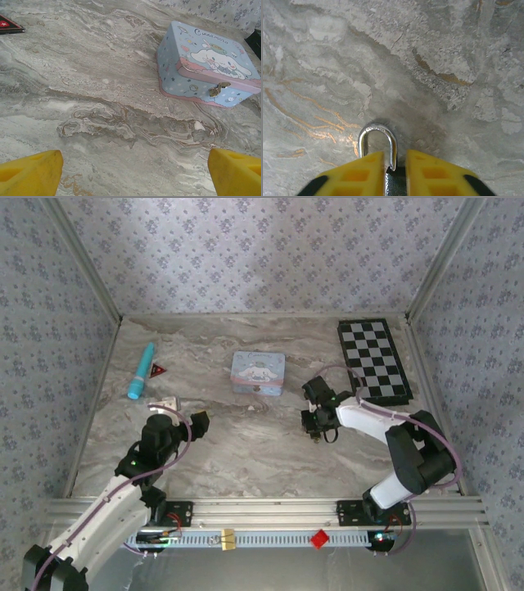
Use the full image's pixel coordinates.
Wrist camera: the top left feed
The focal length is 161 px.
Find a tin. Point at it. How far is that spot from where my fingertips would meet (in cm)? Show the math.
Where the fingertips would meet: pixel (134, 158), depth ≈ 9.3 cm
Tin: pixel (204, 66), depth ≈ 25.3 cm
Forward = object depth − fingertip depth = 25.3 − 9.3 = 16.0 cm
Right of the fingertips ≈ 11.2 cm
Down from the fingertips ≈ -8.6 cm
Straight-line distance = √(forward² + right² + down²) = √(16.0² + 11.2² + (-8.6)²) = 21.3 cm
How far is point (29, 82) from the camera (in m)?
0.224
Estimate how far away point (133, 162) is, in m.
0.211
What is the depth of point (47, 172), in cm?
7.9
